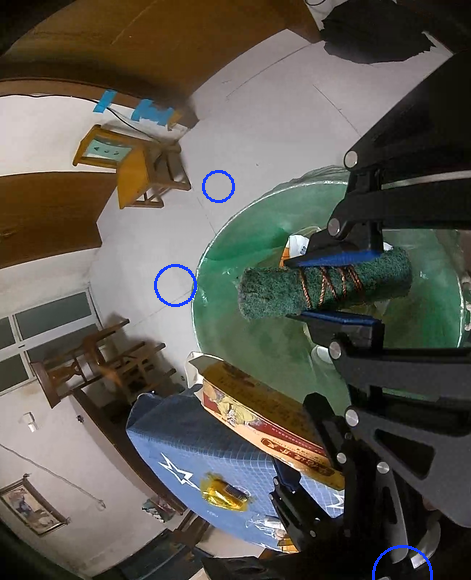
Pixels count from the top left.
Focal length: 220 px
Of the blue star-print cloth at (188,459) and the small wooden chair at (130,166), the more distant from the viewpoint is the small wooden chair.
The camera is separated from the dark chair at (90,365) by 152.2 centimeters.
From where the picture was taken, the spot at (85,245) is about 148.3 centimeters away.
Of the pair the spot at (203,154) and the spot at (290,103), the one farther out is the spot at (203,154).
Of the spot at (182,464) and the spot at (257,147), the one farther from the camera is the spot at (257,147).
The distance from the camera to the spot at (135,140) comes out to 74.1 centimeters.
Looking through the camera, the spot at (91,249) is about 159.8 centimeters away.
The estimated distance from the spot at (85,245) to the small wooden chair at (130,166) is 103.5 centimeters.
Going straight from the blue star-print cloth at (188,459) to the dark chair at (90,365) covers 173.9 centimeters.
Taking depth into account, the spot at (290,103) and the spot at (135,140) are 67.6 centimeters apart.
